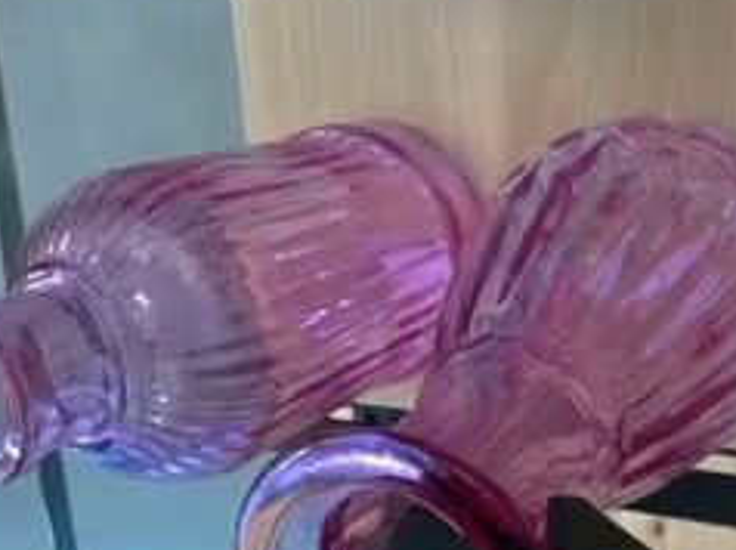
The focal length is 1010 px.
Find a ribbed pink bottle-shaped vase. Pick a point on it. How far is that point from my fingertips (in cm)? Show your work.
Where the fingertips would meet: pixel (523, 545), depth ≈ 11.0 cm
Ribbed pink bottle-shaped vase: pixel (221, 301), depth ≈ 17.1 cm
Ahead = object depth − fingertip depth = 17.1 − 11.0 = 6.1 cm
Right of the fingertips ≈ -4.6 cm
Down from the fingertips ≈ -3.1 cm
Distance = √(ahead² + right² + down²) = √(6.1² + (-4.6)² + (-3.1)²) = 8.2 cm
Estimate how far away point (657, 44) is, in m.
0.210
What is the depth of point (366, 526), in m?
0.106
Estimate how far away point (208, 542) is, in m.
1.799
